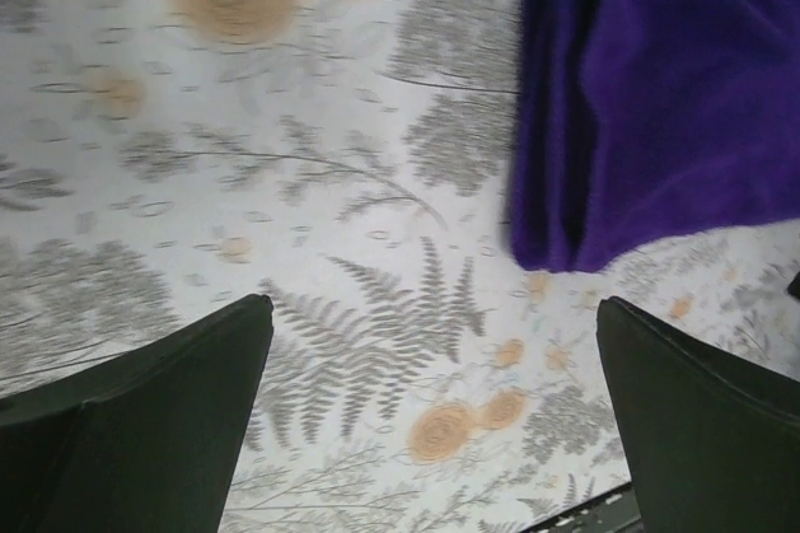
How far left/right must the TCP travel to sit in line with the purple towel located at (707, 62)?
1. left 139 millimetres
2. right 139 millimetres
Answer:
2
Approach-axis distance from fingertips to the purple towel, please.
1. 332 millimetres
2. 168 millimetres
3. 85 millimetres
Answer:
2
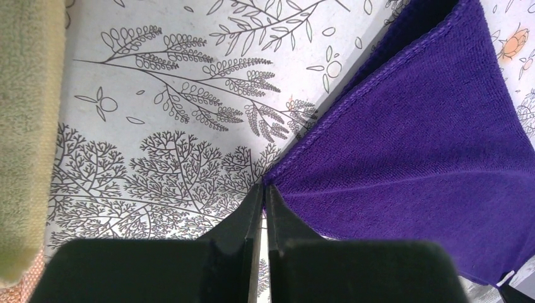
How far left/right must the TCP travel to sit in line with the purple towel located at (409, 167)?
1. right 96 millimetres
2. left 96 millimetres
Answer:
1
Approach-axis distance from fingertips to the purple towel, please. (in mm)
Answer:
28 millimetres
